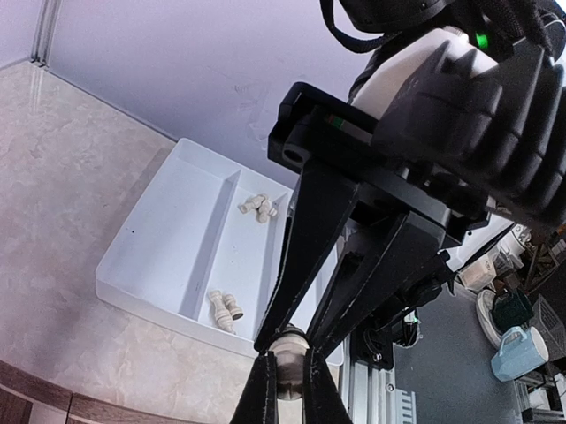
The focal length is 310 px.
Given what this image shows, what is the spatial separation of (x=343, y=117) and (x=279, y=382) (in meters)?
0.093

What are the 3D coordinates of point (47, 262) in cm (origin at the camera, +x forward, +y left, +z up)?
(24.4, 23.3, -4.9)

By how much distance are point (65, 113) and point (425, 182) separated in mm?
500

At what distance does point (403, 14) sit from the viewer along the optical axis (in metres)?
0.124

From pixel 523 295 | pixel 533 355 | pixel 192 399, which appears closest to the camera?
pixel 192 399

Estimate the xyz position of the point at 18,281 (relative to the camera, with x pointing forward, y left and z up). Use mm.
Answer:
(213, 249, -64)

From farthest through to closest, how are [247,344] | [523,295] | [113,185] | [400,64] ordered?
[523,295] → [113,185] → [247,344] → [400,64]

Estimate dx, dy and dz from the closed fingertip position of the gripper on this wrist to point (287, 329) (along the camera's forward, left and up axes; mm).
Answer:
(25, 0, 4)

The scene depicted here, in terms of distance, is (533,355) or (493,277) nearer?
(533,355)

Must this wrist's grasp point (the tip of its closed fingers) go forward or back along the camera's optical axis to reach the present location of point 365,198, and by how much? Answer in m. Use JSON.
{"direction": "forward", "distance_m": 0.021}

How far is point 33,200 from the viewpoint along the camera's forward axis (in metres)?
0.273

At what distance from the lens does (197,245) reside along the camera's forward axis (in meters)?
0.362

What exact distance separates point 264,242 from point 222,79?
284 mm

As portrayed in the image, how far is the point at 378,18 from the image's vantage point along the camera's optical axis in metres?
0.127

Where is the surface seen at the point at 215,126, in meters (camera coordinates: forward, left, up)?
(0.543, 0.124, 0.156)

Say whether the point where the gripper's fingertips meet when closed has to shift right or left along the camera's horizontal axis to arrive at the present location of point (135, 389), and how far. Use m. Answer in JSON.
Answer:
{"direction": "left", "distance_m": 0.128}

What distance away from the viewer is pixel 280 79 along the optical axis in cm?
47.9

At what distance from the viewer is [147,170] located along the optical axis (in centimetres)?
40.4

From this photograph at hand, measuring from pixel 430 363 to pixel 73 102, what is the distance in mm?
713

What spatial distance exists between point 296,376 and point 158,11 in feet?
1.821

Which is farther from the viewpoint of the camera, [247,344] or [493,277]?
[493,277]

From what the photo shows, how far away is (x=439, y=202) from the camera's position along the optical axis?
0.349 ft

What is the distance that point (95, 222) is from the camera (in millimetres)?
306

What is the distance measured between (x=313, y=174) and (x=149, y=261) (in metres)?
0.265

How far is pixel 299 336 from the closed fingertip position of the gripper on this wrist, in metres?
0.019

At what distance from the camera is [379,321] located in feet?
1.318

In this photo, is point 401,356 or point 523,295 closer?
point 401,356
